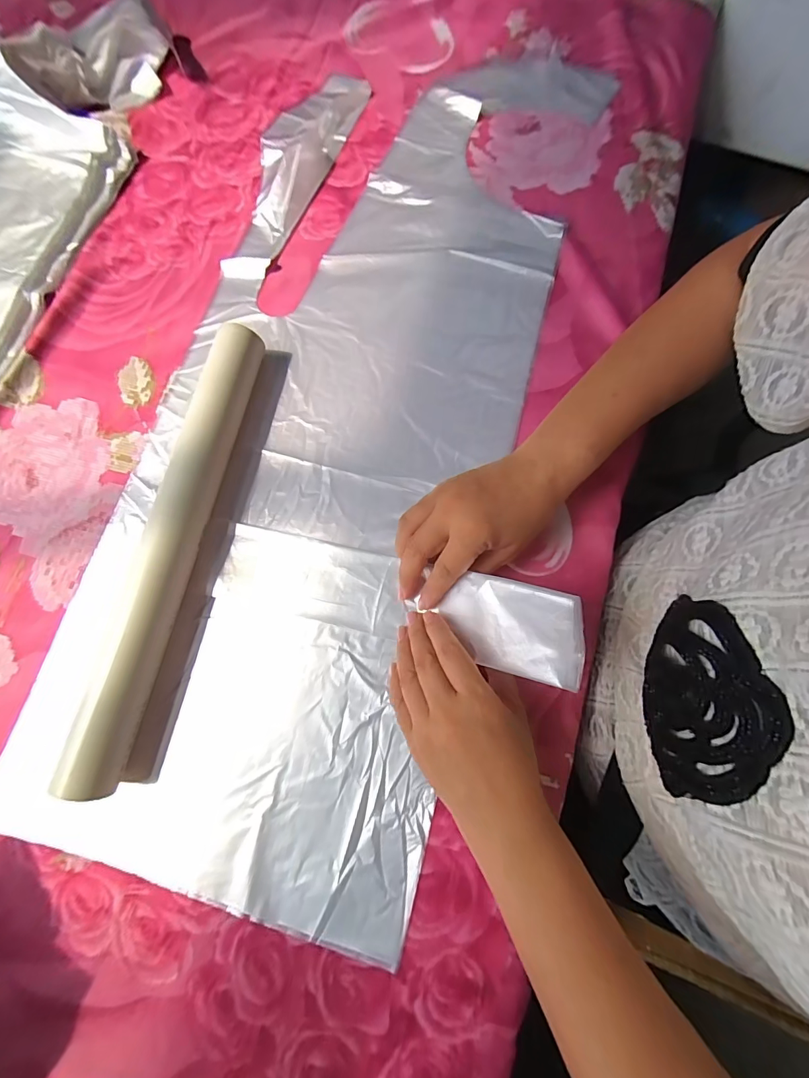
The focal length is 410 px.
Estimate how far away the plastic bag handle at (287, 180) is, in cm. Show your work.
Edge pixels: (340, 76), (227, 278)
Real size: about 23.4 cm
Apparent size = sqrt((340 - 227)^2 + (278 - 76)^2) = 231 px
Distance from the camera = focal length * real size / apparent size = 410 * 23.4 / 231 = 41.5 cm
